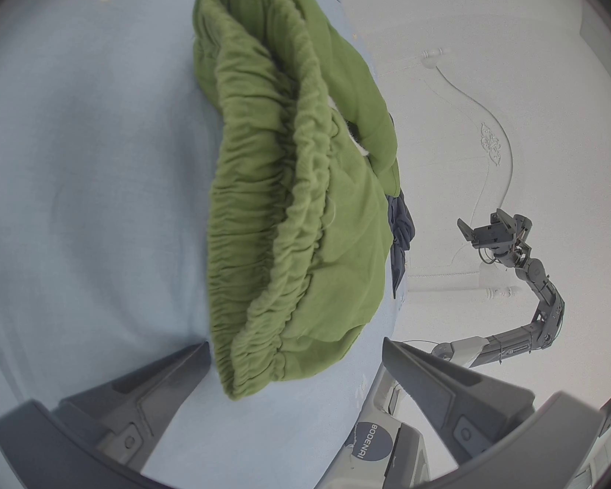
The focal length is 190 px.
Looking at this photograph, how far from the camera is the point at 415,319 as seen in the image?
0.846 meters

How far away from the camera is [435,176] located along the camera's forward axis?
2.641 ft

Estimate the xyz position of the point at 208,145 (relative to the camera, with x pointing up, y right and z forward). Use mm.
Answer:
(48, -46, 80)

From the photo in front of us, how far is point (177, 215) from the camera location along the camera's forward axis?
0.067 m

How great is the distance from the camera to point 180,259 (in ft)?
0.222

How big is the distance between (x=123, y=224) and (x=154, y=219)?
12mm

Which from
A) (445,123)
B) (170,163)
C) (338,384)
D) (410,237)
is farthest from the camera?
(445,123)

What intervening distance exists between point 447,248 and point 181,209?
1.006 meters

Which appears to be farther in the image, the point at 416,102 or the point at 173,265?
the point at 416,102

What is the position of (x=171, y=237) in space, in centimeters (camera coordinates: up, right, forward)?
(0.3, -5.2, 6.5)

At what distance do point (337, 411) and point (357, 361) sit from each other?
8.2 centimetres

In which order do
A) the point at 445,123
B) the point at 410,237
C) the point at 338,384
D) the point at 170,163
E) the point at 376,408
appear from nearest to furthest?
1. the point at 170,163
2. the point at 338,384
3. the point at 376,408
4. the point at 410,237
5. the point at 445,123

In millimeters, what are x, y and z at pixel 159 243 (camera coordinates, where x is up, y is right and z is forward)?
(1, -55, 61)

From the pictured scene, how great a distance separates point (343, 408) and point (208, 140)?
30.9 centimetres

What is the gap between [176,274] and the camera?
66mm

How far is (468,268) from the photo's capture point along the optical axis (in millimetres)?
721

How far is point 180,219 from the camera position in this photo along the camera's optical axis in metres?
0.068

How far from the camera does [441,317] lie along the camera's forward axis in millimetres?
768

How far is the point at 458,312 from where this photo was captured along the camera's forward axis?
2.400ft

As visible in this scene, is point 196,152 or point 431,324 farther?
point 431,324

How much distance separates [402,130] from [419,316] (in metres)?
0.970

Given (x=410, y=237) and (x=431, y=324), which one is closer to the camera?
(x=410, y=237)

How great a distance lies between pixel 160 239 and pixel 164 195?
17 mm
